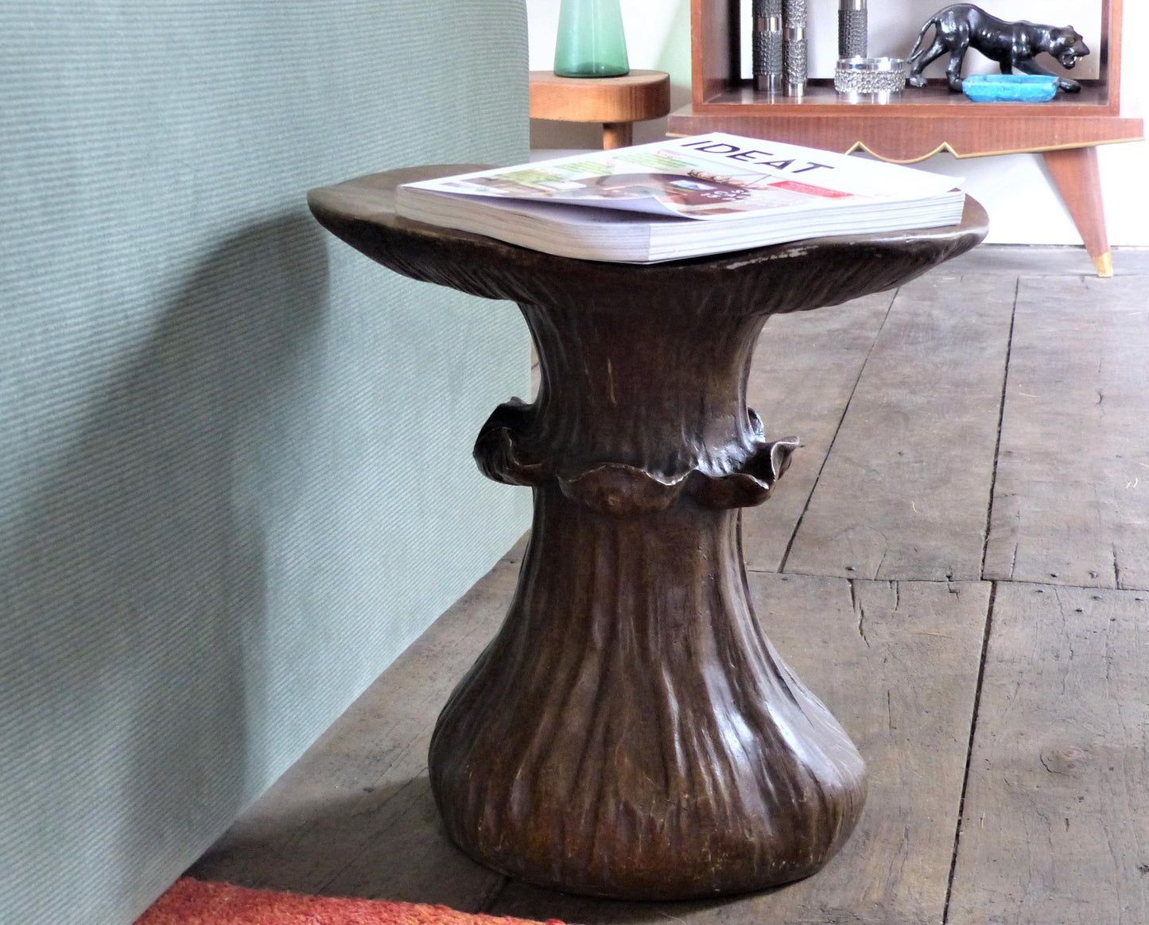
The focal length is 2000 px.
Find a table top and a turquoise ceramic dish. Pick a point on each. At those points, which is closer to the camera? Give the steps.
Table top: pixel (625, 284), depth ≈ 115.1 cm
Turquoise ceramic dish: pixel (1010, 87), depth ≈ 300.5 cm
Depths: 115.1 < 300.5
Closer to the camera: table top
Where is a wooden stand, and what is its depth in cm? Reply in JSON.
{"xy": [642, 569], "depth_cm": 130.7}
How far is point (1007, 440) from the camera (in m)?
2.302
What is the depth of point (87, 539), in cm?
120.2
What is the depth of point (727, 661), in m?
1.329
